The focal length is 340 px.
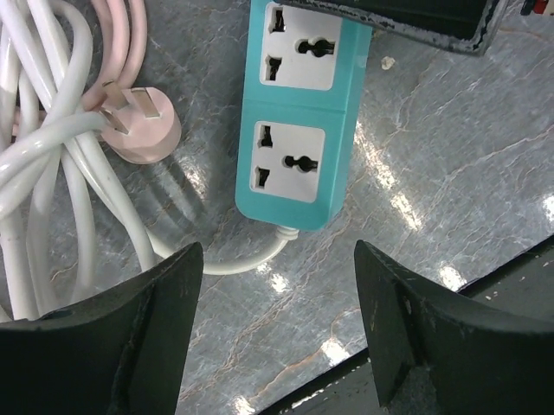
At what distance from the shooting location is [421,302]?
0.270ft

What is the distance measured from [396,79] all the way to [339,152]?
7.4 cm

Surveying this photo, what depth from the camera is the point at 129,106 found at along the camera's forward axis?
0.160m

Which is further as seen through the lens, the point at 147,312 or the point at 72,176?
the point at 72,176

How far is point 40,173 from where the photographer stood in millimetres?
122

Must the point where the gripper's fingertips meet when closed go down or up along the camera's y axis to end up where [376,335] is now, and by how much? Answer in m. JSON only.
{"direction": "down", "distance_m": 0.024}

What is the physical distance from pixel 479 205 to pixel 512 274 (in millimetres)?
56

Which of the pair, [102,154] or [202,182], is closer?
[102,154]

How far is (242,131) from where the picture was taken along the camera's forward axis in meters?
0.153

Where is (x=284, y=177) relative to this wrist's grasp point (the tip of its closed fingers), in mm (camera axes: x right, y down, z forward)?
(3, -32, 2)

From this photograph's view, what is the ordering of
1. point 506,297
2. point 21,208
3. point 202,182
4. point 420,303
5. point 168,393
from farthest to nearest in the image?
point 506,297, point 202,182, point 21,208, point 168,393, point 420,303

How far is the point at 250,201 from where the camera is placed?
15.9cm

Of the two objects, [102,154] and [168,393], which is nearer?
[168,393]

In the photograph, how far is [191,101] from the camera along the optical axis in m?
0.182

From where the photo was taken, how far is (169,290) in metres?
0.106

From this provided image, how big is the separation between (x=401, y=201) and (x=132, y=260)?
0.545 ft

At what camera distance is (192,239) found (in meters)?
0.203

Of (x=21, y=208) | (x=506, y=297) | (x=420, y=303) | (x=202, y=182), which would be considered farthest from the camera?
(x=506, y=297)

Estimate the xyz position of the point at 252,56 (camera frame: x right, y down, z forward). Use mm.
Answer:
(-13, -66, 147)

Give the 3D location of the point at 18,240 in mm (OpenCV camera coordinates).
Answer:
(-98, 12, 125)

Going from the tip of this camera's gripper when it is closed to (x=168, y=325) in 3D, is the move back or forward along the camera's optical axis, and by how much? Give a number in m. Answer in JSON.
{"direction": "back", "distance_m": 0.044}

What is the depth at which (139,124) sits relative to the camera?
0.524ft

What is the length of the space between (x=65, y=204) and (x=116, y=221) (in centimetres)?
3.0

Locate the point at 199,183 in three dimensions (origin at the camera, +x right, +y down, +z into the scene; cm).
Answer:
(-4.7, -1.4, 19.4)

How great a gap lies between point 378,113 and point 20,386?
0.609ft

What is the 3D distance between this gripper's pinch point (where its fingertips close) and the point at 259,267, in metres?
0.065
